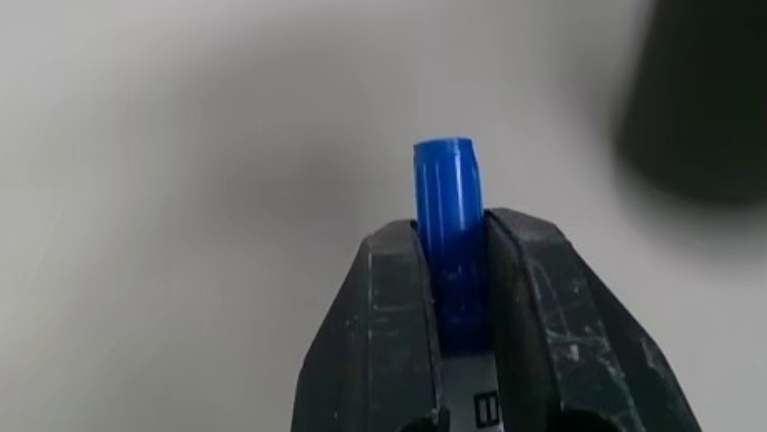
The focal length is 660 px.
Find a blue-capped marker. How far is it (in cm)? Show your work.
Location: (446, 165)
Endpoints: (445, 138), (459, 355)
Apparent size = sqrt((459 - 445)**2 + (355 - 138)**2) = 217 px
Real size ~ 3.2 cm
Distance = focal length * real size / apparent size = 660 * 3.2 / 217 = 9.7 cm
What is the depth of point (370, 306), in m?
0.074
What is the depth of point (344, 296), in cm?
7.8
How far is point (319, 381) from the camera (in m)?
0.067
